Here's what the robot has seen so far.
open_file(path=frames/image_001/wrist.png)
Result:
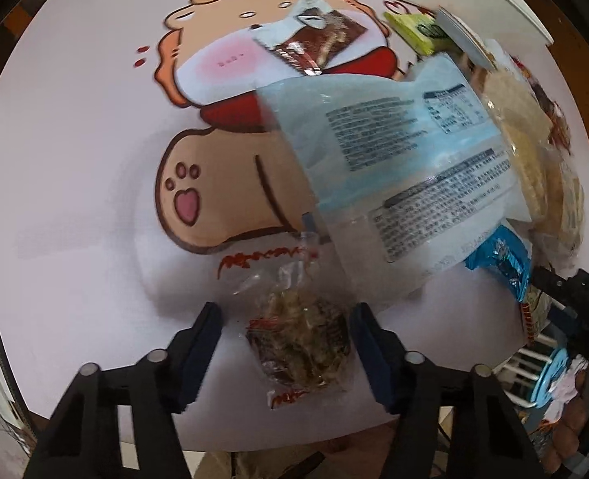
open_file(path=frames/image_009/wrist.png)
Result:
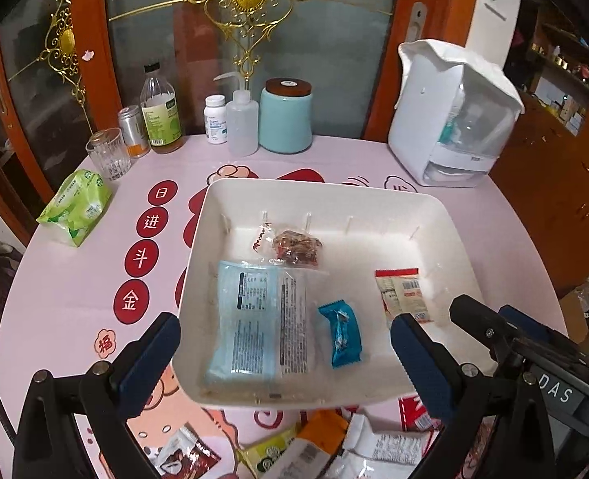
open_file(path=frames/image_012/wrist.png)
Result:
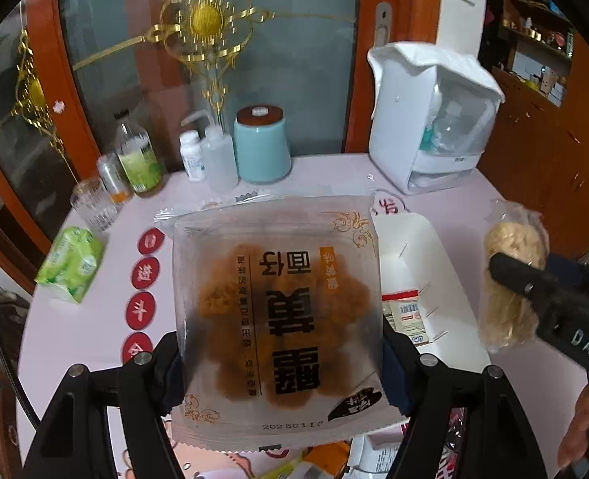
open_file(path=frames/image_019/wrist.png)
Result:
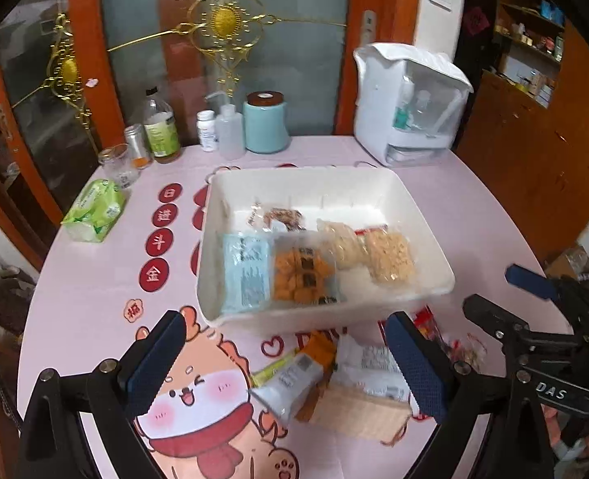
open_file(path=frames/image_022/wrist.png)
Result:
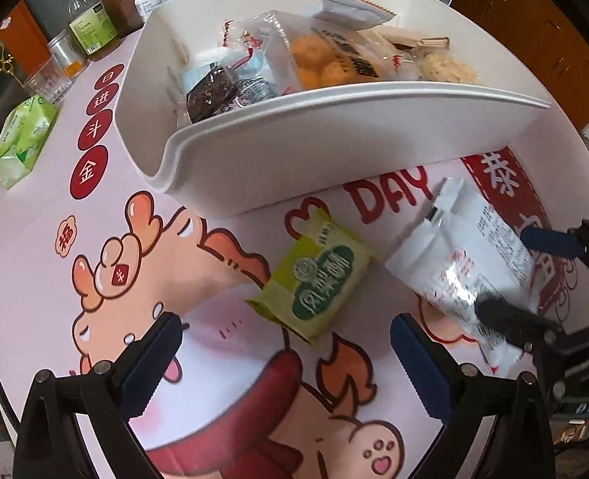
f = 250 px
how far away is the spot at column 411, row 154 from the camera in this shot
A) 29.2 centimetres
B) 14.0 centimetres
B
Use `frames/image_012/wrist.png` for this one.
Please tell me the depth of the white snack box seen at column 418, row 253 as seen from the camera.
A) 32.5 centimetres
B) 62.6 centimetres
A
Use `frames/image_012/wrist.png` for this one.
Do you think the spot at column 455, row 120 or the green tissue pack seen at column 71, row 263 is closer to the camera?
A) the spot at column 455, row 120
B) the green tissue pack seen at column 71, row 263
B
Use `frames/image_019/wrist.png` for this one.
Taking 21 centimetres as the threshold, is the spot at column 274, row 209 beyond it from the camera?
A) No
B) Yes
B
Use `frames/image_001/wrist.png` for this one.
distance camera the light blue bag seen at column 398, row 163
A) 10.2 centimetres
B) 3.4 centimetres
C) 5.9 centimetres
A
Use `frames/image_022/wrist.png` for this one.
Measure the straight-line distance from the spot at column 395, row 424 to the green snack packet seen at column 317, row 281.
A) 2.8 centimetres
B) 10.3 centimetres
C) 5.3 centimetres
B
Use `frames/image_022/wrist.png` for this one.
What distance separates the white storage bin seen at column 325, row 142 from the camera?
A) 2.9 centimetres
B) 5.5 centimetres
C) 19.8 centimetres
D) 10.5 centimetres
D
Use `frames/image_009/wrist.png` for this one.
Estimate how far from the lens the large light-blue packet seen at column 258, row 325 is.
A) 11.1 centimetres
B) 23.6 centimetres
B
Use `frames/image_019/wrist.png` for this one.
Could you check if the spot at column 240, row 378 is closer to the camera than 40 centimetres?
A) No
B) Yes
B
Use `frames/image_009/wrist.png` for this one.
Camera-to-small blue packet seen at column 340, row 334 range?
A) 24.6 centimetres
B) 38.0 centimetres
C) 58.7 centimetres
A
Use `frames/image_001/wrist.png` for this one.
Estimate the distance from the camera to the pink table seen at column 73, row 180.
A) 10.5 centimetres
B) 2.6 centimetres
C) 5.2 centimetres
A
